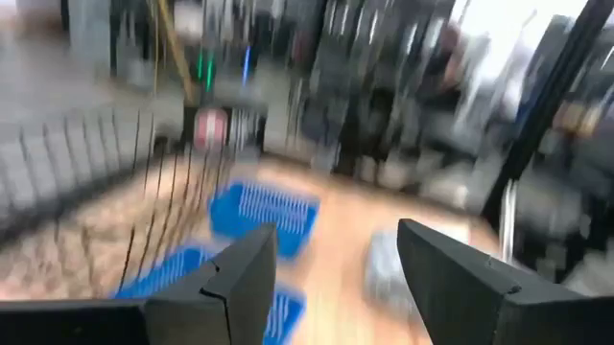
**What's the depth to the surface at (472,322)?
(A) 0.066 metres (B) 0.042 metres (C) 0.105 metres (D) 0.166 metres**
A

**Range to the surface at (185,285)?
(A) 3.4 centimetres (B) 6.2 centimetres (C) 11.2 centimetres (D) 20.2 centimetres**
B

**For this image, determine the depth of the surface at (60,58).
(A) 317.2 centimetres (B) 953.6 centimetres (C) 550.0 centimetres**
A

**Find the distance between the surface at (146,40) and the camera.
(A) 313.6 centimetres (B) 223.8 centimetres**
A

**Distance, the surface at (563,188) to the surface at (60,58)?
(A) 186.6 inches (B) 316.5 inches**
A

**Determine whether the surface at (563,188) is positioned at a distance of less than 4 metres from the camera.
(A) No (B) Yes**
B

